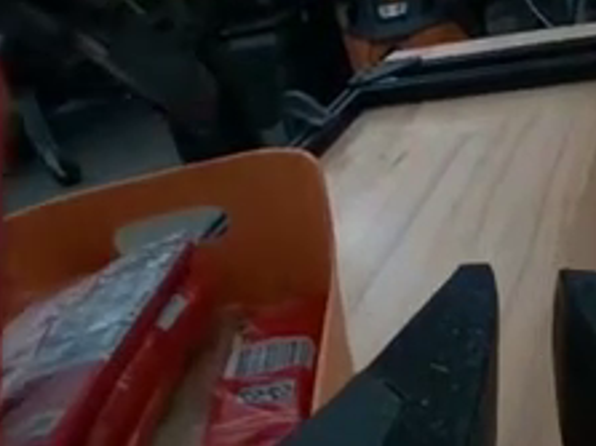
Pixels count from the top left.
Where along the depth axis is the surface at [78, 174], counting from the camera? Estimated at 368.2 cm.
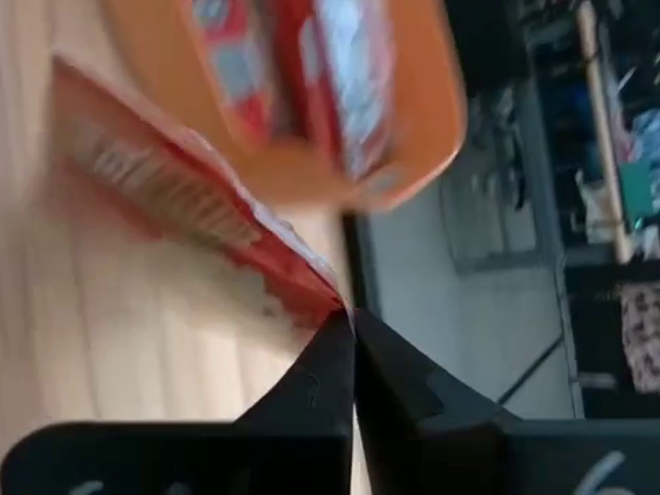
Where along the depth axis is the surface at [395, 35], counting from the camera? Estimated at 32.8 cm.
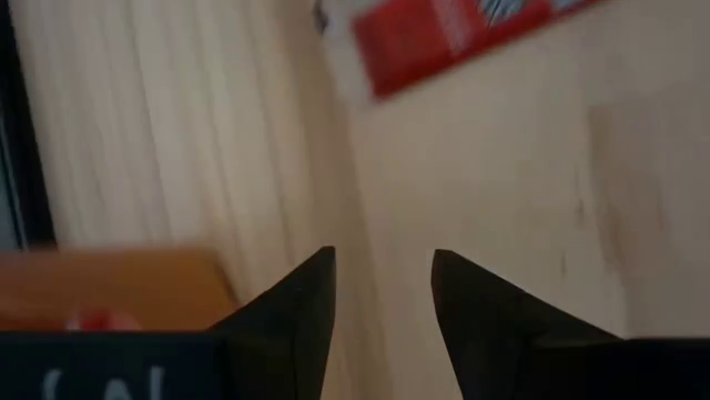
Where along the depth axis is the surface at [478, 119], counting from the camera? Estimated at 19.1 cm.
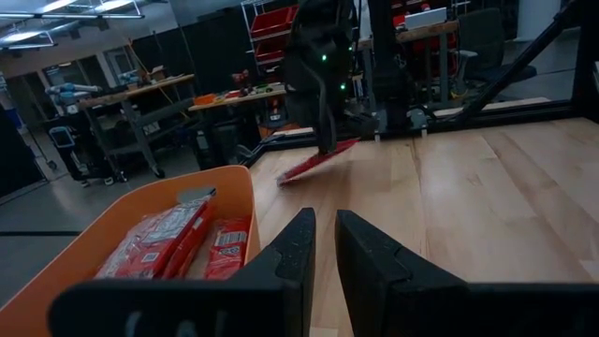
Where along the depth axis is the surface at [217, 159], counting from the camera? Estimated at 304.6 cm.
